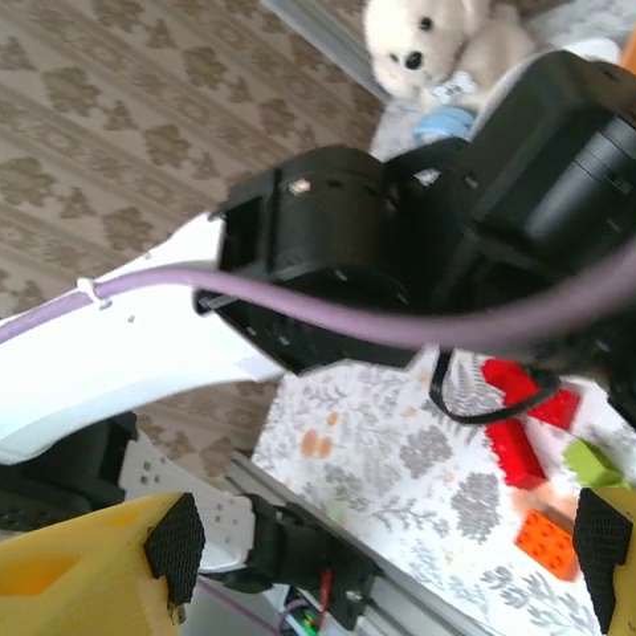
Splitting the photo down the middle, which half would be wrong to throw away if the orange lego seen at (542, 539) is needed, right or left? Right.
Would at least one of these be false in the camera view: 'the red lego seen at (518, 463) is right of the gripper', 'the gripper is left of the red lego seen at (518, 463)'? No.
